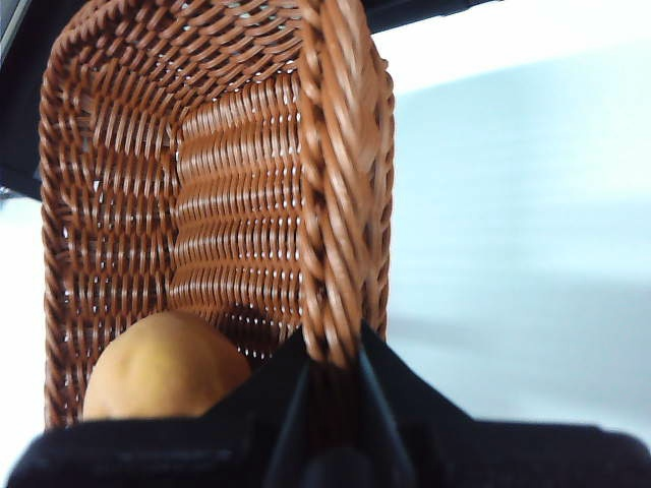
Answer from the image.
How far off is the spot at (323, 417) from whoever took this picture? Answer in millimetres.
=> 108
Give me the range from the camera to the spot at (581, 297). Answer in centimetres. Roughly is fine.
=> 25
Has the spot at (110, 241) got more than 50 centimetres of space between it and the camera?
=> No.
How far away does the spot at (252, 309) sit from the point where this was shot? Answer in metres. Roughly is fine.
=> 0.21
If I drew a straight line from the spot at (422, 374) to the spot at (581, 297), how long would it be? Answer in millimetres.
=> 101
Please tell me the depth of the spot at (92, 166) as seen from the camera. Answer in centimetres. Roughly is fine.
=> 23
